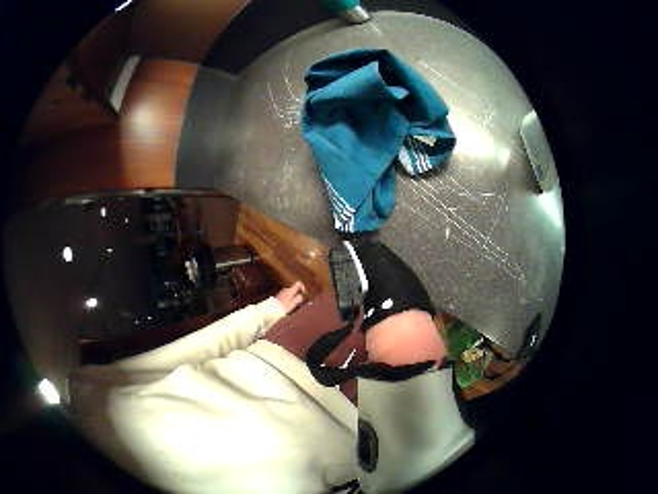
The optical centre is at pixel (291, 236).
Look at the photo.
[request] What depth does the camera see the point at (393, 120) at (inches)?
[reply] 7.8 in
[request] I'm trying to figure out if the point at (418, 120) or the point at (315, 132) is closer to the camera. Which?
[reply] the point at (418, 120)
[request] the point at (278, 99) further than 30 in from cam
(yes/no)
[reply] no
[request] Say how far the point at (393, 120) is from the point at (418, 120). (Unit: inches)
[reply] 1.7 in
